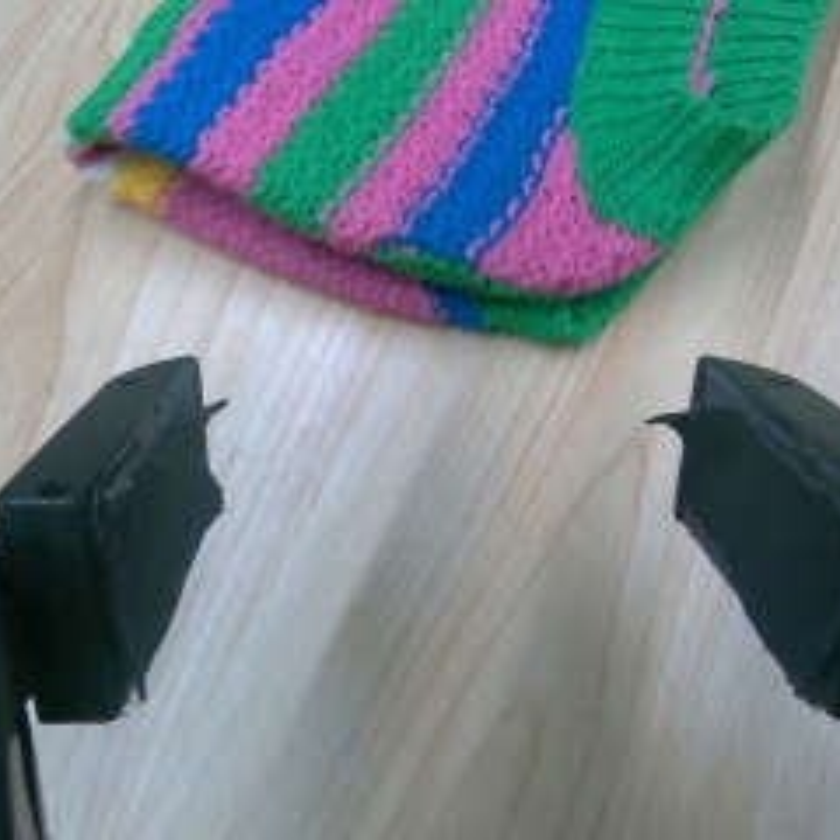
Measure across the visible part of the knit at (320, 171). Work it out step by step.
Physical size ≈ 13.2 cm
Edge pixels: (92, 171), (736, 171)
Size in pixels = 736 - 92 = 644 px
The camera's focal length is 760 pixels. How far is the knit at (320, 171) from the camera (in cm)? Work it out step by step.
Distance = focal length * physical size / size in pixels = 760 * 13.2 / 644 = 15.6 cm
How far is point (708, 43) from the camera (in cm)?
15.4
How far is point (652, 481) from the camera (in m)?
0.132
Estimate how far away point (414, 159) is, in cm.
15.1
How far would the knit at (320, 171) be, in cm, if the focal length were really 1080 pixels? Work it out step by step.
Distance = focal length * physical size / size in pixels = 1080 * 13.2 / 644 = 22.1 cm
